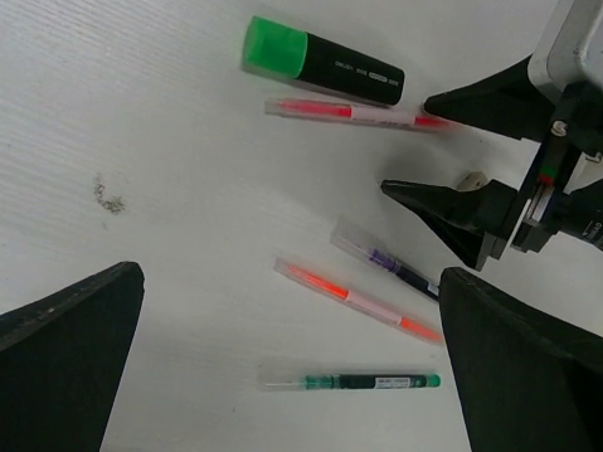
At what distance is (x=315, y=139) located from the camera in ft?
0.995

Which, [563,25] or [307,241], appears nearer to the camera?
[563,25]

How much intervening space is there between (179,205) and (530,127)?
20.9 centimetres

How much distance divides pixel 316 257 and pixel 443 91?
14.6 centimetres

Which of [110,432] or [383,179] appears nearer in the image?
[110,432]

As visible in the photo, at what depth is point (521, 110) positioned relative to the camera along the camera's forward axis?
0.900 ft

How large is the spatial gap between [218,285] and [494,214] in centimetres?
15.8

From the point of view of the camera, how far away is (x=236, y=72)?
278 millimetres

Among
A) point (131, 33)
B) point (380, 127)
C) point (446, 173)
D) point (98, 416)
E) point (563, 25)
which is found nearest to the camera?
point (98, 416)

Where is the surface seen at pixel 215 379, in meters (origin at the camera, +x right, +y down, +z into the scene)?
(-0.051, 0.092, 0.296)

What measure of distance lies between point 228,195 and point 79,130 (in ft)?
0.279

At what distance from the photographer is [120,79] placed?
0.832ft

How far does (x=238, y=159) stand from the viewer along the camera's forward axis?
0.285m

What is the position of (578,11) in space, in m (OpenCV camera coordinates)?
(0.095, -0.073, 0.165)

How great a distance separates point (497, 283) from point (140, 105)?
290mm

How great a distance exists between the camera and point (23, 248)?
24.5 cm

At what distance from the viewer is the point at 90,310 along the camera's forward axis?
11.6 centimetres

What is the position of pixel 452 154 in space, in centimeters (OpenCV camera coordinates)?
(10.8, -5.1, 34.8)

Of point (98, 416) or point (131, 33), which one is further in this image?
point (131, 33)

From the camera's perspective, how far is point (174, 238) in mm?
276

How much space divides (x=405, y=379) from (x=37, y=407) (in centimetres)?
29.2

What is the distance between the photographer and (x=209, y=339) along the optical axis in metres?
0.292

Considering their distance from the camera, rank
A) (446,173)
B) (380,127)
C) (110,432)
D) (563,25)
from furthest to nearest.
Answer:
(446,173) → (380,127) → (110,432) → (563,25)
